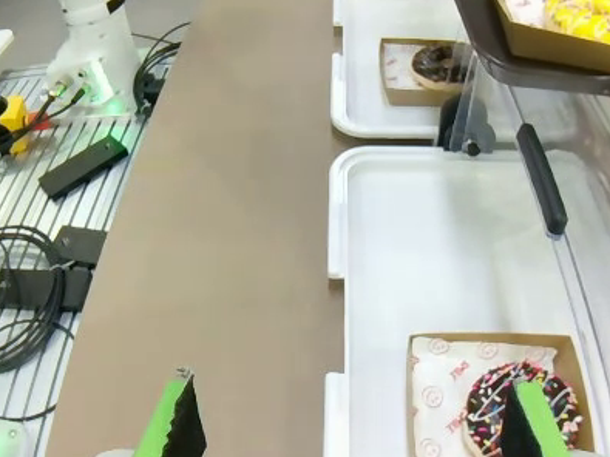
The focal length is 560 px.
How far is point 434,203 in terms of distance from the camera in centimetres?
58.7

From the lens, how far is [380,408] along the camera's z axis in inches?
17.22

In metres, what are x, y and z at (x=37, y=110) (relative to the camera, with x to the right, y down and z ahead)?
(-0.513, -0.227, 0.978)

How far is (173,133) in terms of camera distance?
2.310 feet

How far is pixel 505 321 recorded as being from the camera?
0.48 meters

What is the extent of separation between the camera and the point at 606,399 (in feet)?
1.38

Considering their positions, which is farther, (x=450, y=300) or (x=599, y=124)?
(x=599, y=124)

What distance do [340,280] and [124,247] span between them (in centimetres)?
23.2

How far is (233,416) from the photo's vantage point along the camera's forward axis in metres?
0.44

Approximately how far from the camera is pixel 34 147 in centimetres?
94.6

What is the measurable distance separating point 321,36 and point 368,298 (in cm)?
51.0

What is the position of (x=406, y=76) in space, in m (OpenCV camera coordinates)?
(0.137, -0.207, 0.733)

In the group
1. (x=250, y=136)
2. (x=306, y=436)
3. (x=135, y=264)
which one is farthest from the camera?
(x=250, y=136)

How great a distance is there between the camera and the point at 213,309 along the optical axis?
518 mm

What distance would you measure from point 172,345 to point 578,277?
15.42 inches

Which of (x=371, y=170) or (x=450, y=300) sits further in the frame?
(x=371, y=170)

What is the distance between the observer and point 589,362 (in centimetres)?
44.6

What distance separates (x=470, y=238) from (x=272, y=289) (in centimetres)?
20.5

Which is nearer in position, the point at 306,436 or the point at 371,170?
the point at 306,436

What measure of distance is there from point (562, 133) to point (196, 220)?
460 mm

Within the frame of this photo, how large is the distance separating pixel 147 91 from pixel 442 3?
554 millimetres

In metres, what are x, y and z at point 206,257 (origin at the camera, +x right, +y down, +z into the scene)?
(-0.100, 0.029, 0.561)

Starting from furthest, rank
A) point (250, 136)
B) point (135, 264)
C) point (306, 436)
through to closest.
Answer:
point (250, 136), point (135, 264), point (306, 436)
